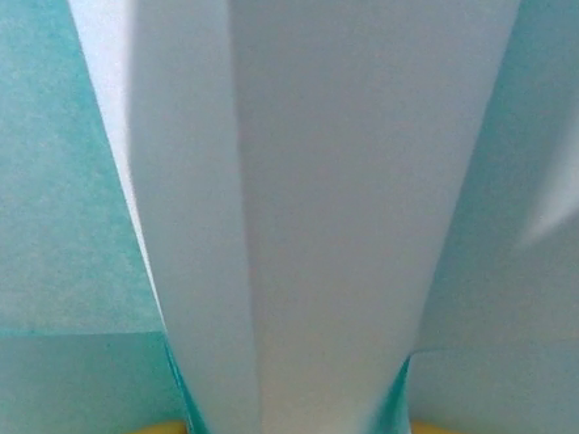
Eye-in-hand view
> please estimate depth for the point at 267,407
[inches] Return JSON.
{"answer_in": 3.3}
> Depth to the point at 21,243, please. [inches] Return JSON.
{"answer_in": 3.4}
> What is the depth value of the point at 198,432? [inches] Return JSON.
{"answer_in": 3.6}
